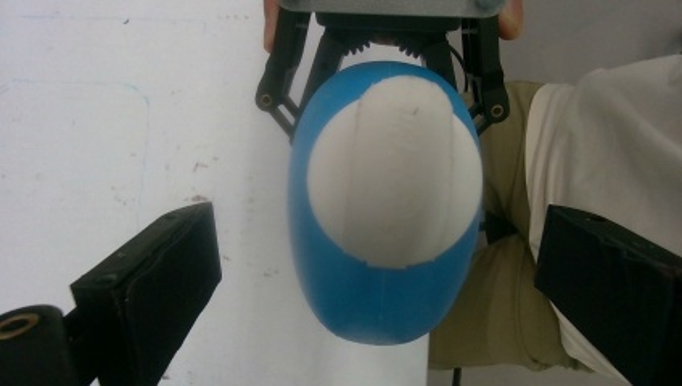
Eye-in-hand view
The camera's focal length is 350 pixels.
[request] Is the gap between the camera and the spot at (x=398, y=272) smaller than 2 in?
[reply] No
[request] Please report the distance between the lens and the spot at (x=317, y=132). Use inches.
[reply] 3
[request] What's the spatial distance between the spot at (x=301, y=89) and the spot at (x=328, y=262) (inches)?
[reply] 12
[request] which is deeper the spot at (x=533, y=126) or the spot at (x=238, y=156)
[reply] spot at (x=533, y=126)
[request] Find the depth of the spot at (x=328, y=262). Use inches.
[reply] 3
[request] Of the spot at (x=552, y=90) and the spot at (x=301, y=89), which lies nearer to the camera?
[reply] spot at (x=301, y=89)
